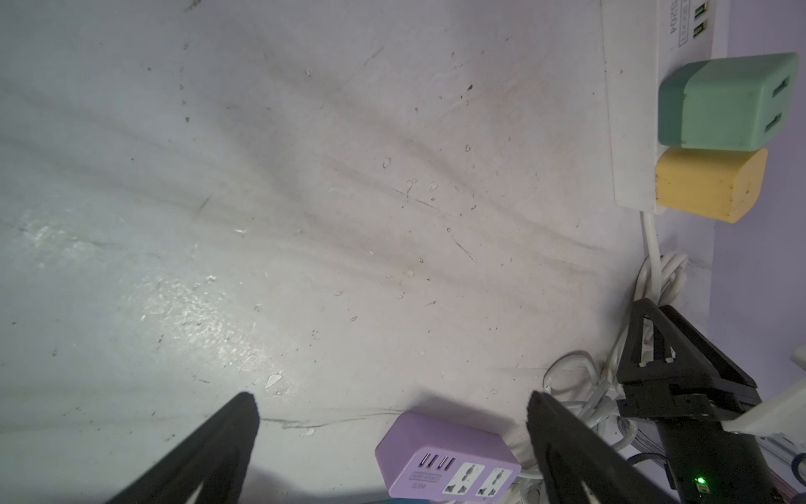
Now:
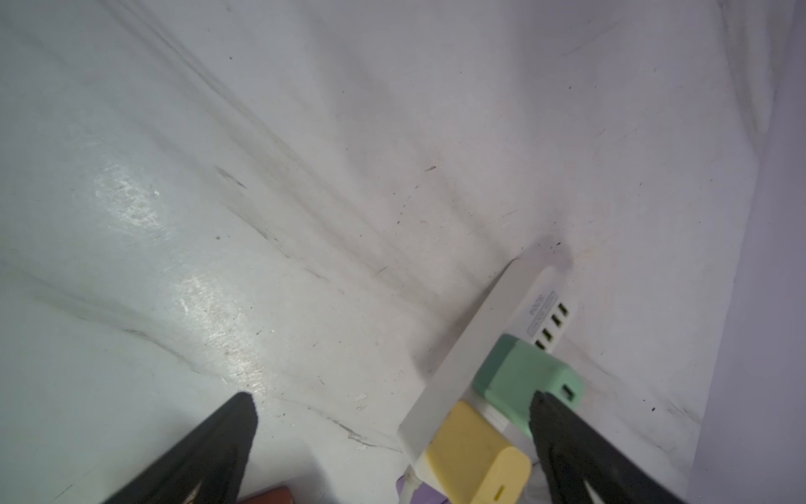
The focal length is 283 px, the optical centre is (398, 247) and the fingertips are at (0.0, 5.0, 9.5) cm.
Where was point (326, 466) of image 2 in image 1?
[274, 466]
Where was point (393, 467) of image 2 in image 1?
[365, 436]
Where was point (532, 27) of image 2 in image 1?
out of view
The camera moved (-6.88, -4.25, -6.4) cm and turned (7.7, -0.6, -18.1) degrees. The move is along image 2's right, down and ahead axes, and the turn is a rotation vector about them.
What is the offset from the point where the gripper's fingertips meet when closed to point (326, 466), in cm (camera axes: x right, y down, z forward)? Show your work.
In image 1: (274, 466)
Lens distortion: small
Corrected for the turn = (274, 466) rotated by (-7.7, 0.6, 18.1) degrees = (189, 474)
Shift in x = 189 − 326 = -137 px
Pixels from centre = 189 − 398 = -209 px
Depth = (focal length × move right − pixels from centre × move ahead) / shift = (283 × (-6.88) − (-209) × (-6.4)) / (-137) = (-1947.04 − 1337.6) / (-137) = -3284.64 / (-137) = 24.0 cm
Right of the camera ≈ -6.1 cm
Down from the camera ≈ 17.5 cm
Offset = (right, down, depth) − fingertips = (-6.1, 17.5, 24.0) − (0.0, 5.0, 9.5) = (-6.1, 12.5, 14.5) cm
Would the fingertips close on that exact spot? no
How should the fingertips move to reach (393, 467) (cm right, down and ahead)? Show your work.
In image 1: (365, 436)
Lens distortion: small
Corrected for the turn = (365, 436) rotated by (-7.7, 0.6, 18.1) degrees = (295, 473)
Shift in x = 295 − 393 = -98 px
Pixels from centre = 295 − 398 = -103 px
Depth = (focal length × move right − pixels from centre × move ahead) / shift = (283 × (-6.88) − (-103) × (-6.4)) / (-98) = (-1947.04 − 659.2) / (-98) = -2606.24 / (-98) = 26.6 cm
Right of the camera ≈ -0.4 cm
Down from the camera ≈ 19.4 cm
Offset = (right, down, depth) − fingertips = (-0.4, 19.4, 26.6) − (0.0, 5.0, 9.5) = (-0.4, 14.4, 17.1) cm
Would the fingertips close on that exact spot? no
